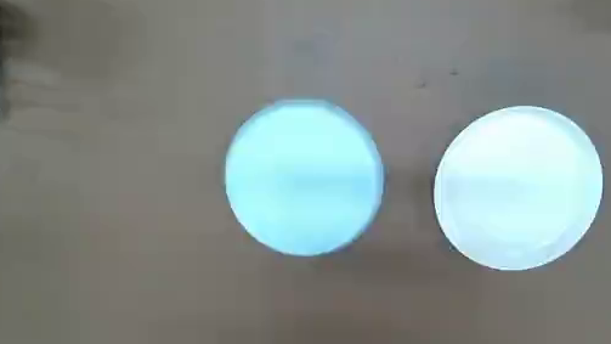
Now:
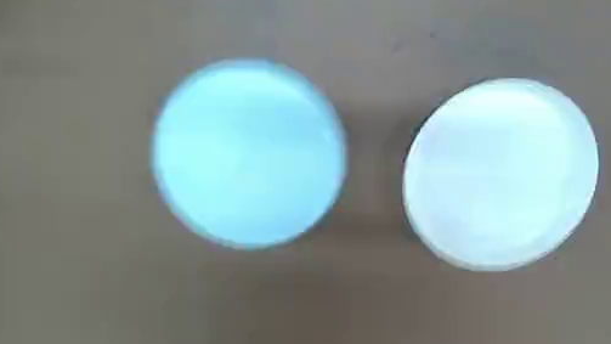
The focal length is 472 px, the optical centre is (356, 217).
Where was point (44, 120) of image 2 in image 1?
[133, 153]
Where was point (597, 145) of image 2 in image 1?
[600, 161]
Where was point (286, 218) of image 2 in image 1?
[333, 230]
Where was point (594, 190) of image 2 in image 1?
[600, 200]
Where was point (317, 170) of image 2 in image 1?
[360, 188]
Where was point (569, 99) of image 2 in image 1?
[573, 122]
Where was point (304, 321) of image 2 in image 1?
[347, 325]
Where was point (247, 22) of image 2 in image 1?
[301, 68]
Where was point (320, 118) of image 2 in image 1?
[362, 144]
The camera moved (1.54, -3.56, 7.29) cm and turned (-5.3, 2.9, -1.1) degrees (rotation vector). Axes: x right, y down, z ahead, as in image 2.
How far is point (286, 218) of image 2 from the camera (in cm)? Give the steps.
Match in image 1: (333, 230)
Lens distortion: small
Without the rotation = (333, 230) rotated by (5.3, -2.9, 1.1) degrees = (309, 186)
Shift in y = 186 - 218 = -32 px
Pixels from centre = 186 - 217 = -31 px
Depth = (focal length * move down - pixels from centre * move ahead) / shift = (472 * (-3.56) - (-31) * 7.29) / (-32) = (-1680.32 - (-225.99)) / (-32) = -1454.33 / (-32) = 45.4 cm
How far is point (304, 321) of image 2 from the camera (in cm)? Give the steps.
Match in image 1: (347, 325)
Lens distortion: small
Without the rotation = (347, 325) rotated by (5.3, -2.9, 1.1) degrees = (322, 280)
Shift in y = 280 - 321 = -41 px
Pixels from centre = 280 - 217 = 63 px
Depth = (focal length * move down - pixels from centre * move ahead) / shift = (472 * (-3.56) - 63 * 7.29) / (-41) = (-1680.32 - 459.27) / (-41) = -2139.59 / (-41) = 52.2 cm
